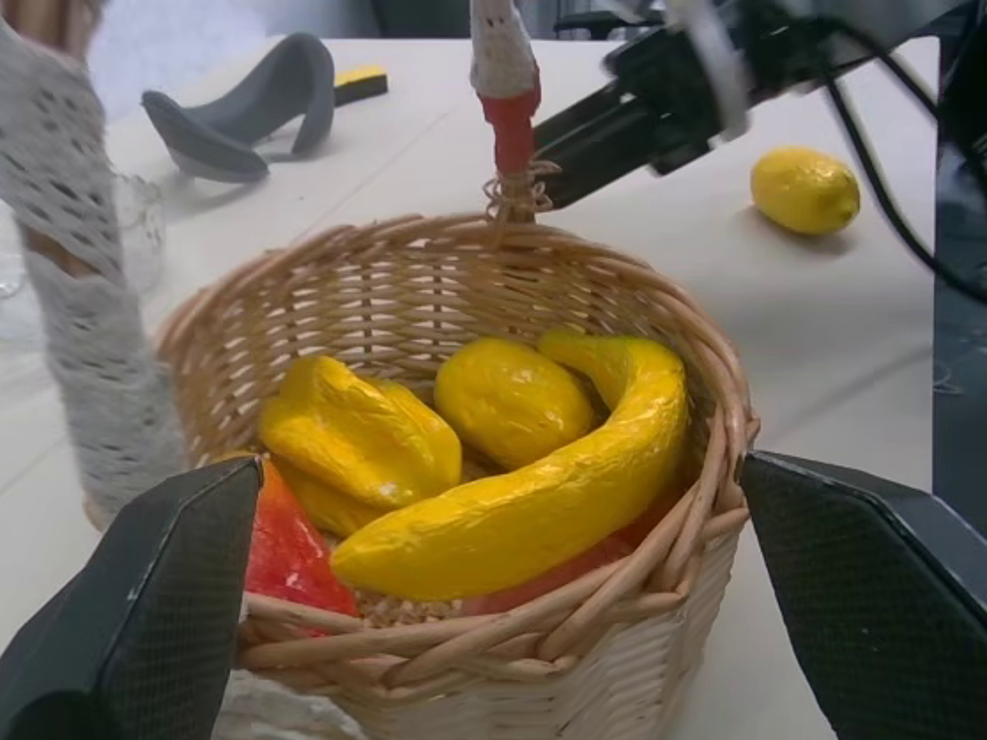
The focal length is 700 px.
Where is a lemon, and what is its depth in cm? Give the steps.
Location: (803, 190)
Edges: (806, 149), (806, 234)
Span in the image = 234 - 149 = 85 px
Real span ≈ 5.4 cm
Distance = focal length * real span / span in the image = 700 * 5.4 / 85 = 44.5 cm
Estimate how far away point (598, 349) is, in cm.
26.0
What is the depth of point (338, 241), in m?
0.269
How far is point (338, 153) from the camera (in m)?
0.620
